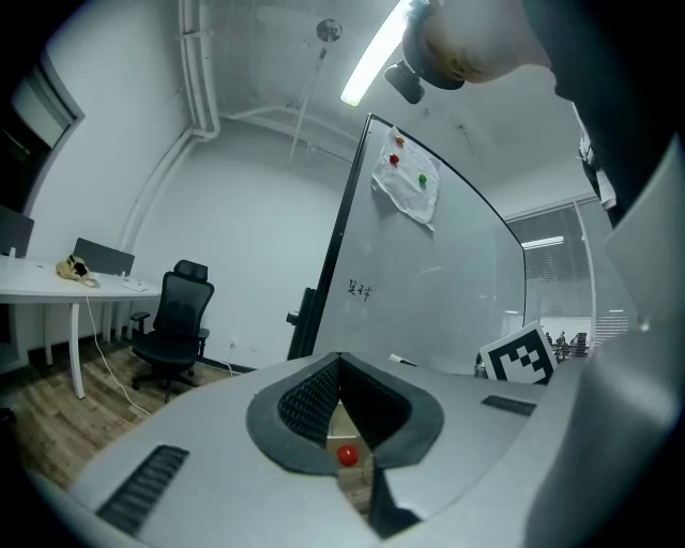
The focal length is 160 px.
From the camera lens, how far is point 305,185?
206.8cm

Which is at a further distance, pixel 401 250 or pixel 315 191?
pixel 315 191

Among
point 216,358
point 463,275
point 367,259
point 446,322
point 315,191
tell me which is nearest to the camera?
point 367,259

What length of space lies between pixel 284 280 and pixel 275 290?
0.507 feet

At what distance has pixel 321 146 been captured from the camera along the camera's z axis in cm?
204.0

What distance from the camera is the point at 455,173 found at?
1.576 feet

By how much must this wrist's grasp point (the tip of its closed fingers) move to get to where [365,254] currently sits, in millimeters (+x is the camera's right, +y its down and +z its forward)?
(40, -93, 206)

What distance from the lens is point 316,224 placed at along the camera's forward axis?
2.086m

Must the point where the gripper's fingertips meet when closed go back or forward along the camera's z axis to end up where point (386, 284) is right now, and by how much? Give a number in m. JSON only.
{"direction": "forward", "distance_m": 0.215}

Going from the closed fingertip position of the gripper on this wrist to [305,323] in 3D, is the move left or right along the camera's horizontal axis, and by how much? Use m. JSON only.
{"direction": "left", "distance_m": 0.068}

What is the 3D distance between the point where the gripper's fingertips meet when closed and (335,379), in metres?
0.025

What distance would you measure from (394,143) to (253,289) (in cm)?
189.3

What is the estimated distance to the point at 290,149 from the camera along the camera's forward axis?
2011 millimetres

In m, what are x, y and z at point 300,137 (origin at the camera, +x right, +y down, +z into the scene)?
(-0.599, -2.013, 1.914)

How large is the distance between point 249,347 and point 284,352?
421mm

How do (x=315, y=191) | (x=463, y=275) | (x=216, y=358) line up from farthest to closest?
(x=315, y=191), (x=216, y=358), (x=463, y=275)

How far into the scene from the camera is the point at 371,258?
1.049 feet

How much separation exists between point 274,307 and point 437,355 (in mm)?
1813

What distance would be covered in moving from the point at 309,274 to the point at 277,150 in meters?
1.906

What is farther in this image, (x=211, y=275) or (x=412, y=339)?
(x=211, y=275)

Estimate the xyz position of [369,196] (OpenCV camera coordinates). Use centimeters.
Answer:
(6.4, -17.3, 33.5)

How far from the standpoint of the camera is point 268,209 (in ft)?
6.121

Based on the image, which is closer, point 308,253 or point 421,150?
point 421,150

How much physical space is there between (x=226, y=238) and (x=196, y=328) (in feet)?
3.461

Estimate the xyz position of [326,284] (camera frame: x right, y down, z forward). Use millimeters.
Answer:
(-25, 18, 286)

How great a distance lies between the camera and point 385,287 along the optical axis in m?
0.323

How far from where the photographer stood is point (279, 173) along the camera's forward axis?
1941 millimetres
